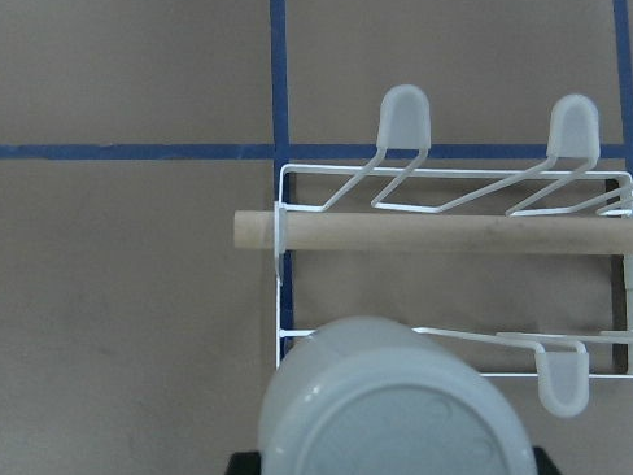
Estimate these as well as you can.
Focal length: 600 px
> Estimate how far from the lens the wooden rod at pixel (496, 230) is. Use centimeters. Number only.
21.0
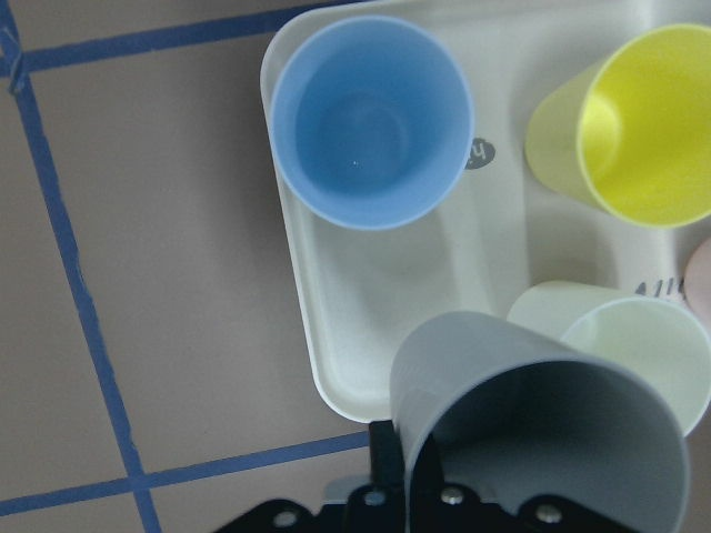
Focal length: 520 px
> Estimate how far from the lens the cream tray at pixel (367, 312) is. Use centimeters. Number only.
31.1
